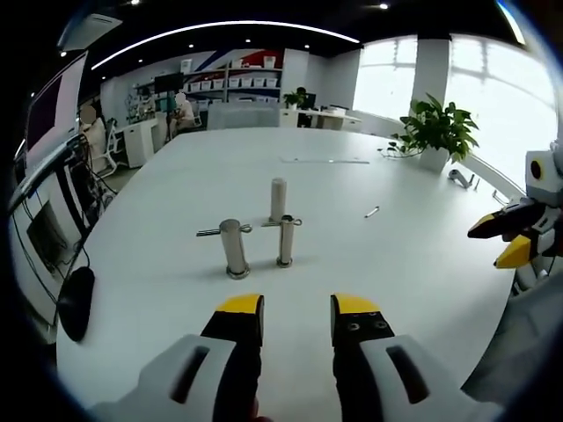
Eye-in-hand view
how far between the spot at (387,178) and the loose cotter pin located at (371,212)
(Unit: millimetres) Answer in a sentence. Measured in 3D, the distance from the spot at (387,178) to the loose cotter pin located at (371,212) is 233 millimetres.
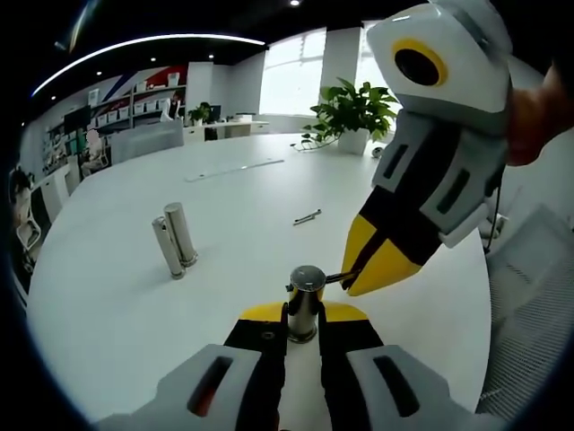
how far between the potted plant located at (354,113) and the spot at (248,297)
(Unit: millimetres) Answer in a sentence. Measured in 3D, the distance from the potted plant located at (354,113) to the spot at (248,297) is 793 millimetres.
